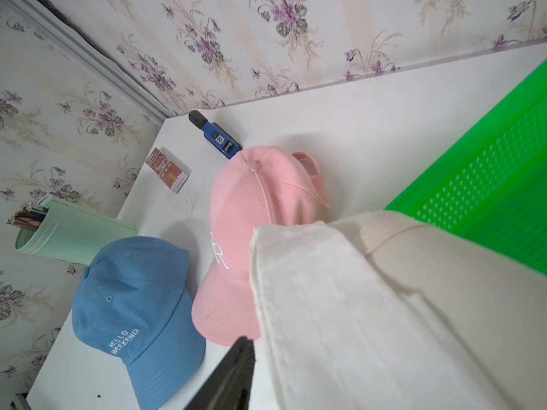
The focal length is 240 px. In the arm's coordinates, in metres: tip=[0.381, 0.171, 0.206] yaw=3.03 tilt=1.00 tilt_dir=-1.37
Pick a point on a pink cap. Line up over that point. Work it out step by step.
Pink cap: at (269, 188)
Spot straight below the gripper: (389, 346)
Error right in the image ≈ -0.106 m
Error up in the image ≈ 0.162 m
Image right, in the arm's axes = (cos(yaw), sin(yaw)) = (cos(3.03), sin(3.03)) = (-0.994, 0.111)
Image up, in the arm's axes = (-sin(yaw), cos(yaw)) = (-0.111, -0.994)
Move = error right × image right + error up × image up = -0.106 × (-0.994, 0.111) + 0.162 × (-0.111, -0.994) = (0.087, -0.173) m
Goal = tip + move = (0.381, 0.171) + (0.087, -0.173) = (0.468, -0.002) m
Distance to move = √(0.087² + (-0.173)²) = 0.194 m
Lined up already (within 0.02 m)? 0.194 ≥ 0.02, so no
